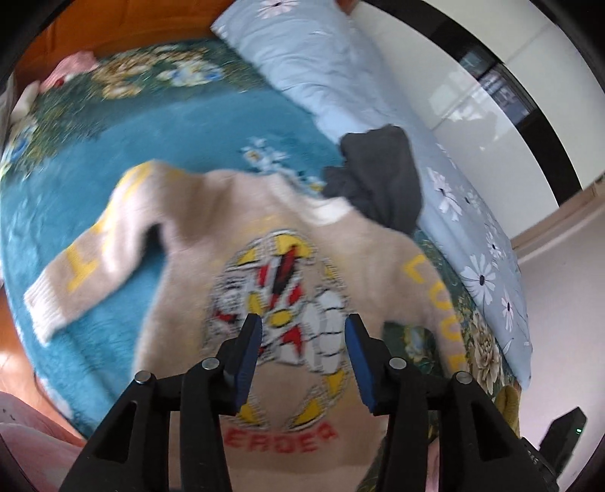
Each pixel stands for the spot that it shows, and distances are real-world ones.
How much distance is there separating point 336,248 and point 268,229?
10.7 cm

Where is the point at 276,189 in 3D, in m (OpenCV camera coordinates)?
(-0.038, -0.105, 0.337)

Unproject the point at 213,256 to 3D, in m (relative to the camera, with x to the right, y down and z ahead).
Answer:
(-0.103, -0.004, 0.260)

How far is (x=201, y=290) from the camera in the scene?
23.8 cm

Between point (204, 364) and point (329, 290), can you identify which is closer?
point (204, 364)

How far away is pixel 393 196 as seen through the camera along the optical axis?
1.255ft

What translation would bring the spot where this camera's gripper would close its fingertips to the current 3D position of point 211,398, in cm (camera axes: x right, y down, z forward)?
(-2.9, 1.1, -6.8)

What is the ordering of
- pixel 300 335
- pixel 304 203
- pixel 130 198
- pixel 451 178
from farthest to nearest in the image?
pixel 451 178, pixel 304 203, pixel 300 335, pixel 130 198

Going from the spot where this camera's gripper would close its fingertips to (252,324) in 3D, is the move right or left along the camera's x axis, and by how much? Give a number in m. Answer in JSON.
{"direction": "left", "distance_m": 0.023}

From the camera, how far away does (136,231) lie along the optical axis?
185 mm

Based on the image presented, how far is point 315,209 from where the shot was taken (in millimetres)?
365

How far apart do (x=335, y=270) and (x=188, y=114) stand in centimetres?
42.2

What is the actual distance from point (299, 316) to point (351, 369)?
98 millimetres

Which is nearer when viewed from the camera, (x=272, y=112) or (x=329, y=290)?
(x=329, y=290)

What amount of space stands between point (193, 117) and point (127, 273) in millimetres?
348

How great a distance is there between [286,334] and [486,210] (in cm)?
126.8

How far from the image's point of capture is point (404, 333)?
0.363 meters

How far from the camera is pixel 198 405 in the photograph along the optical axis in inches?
2.20

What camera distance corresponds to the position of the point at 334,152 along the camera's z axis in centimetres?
50.8

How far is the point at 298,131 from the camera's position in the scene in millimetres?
487

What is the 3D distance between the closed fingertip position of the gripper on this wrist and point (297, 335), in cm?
14.9

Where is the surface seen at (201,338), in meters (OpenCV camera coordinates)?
(-0.104, 0.082, 0.216)

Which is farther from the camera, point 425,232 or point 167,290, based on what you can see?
point 425,232

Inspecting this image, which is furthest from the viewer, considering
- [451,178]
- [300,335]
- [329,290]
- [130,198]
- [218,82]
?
[451,178]

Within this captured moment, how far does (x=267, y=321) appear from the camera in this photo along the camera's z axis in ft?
0.857

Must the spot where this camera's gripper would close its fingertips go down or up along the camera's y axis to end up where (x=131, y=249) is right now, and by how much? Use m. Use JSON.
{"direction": "up", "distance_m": 0.046}

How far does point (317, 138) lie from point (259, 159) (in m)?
0.195
